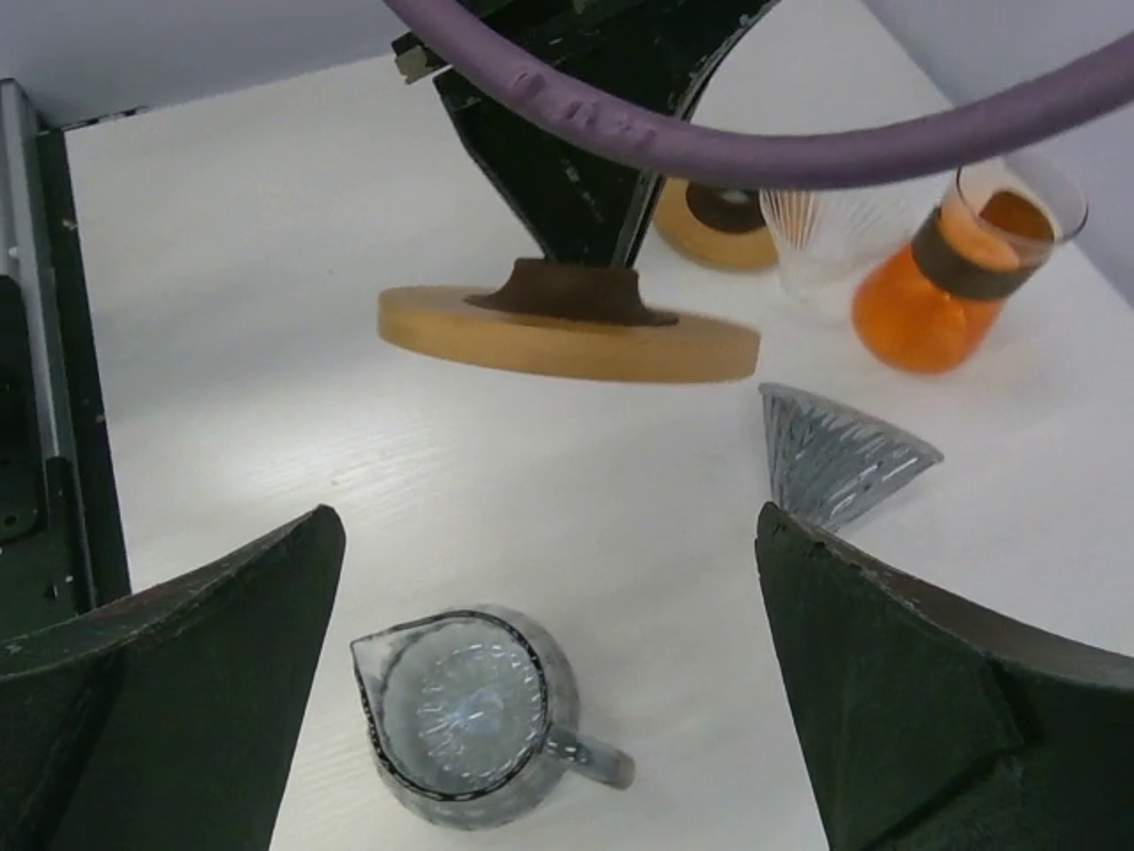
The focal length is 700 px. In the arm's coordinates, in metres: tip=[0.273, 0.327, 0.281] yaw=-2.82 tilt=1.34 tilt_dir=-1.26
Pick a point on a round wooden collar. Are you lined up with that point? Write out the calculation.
Round wooden collar: at (509, 328)
Going straight down, the gripper lands at: (534, 660)
Gap right in the image ~ -0.010 m
Gap up in the image ~ 0.048 m
Image right, in the arm's axes = (cos(yaw), sin(yaw)) = (cos(-2.82), sin(-2.82)) = (-0.949, -0.316)
Image up, in the arm's axes = (-sin(yaw), cos(yaw)) = (0.316, -0.949)
Move = gap right * image right + gap up * image up = -0.010 * (-0.949, -0.316) + 0.048 * (0.316, -0.949) = (0.025, -0.042) m
New position = tip + move = (0.273, 0.327) + (0.025, -0.042) = (0.298, 0.285) m
Length of the move = sqrt(0.025**2 + (-0.042)**2) = 0.049 m
Lined up (within 0.02 m)? 0.049 >= 0.02, so no
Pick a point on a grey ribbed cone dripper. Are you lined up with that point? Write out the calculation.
Grey ribbed cone dripper: at (840, 460)
Going straight down, the gripper lands at: (534, 660)
Gap right in the image ~ 0.180 m
Gap up in the image ~ 0.123 m
Image right, in the arm's axes = (cos(yaw), sin(yaw)) = (cos(-2.82), sin(-2.82)) = (-0.949, -0.316)
Image up, in the arm's axes = (-sin(yaw), cos(yaw)) = (0.316, -0.949)
Move = gap right * image right + gap up * image up = 0.180 * (-0.949, -0.316) + 0.123 * (0.316, -0.949) = (-0.132, -0.174) m
New position = tip + move = (0.273, 0.327) + (-0.132, -0.174) = (0.141, 0.153) m
Length of the move = sqrt((-0.132)**2 + (-0.174)**2) = 0.218 m
Lined up (within 0.02 m)? 0.218 >= 0.02, so no
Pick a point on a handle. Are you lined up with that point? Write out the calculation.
Handle: at (585, 754)
Going straight down, the gripper lands at: (534, 660)
Gap right in the image ~ 0.023 m
Gap up in the image ~ -0.038 m
Image right, in the arm's axes = (cos(yaw), sin(yaw)) = (cos(-2.82), sin(-2.82)) = (-0.949, -0.316)
Image up, in the arm's axes = (-sin(yaw), cos(yaw)) = (0.316, -0.949)
Move = gap right * image right + gap up * image up = 0.023 * (-0.949, -0.316) + (-0.038) * (0.316, -0.949) = (-0.034, 0.029) m
New position = tip + move = (0.273, 0.327) + (-0.034, 0.029) = (0.239, 0.356) m
Length of the move = sqrt((-0.034)**2 + 0.029**2) = 0.045 m
Lined up (within 0.02 m)? 0.045 >= 0.02, so no
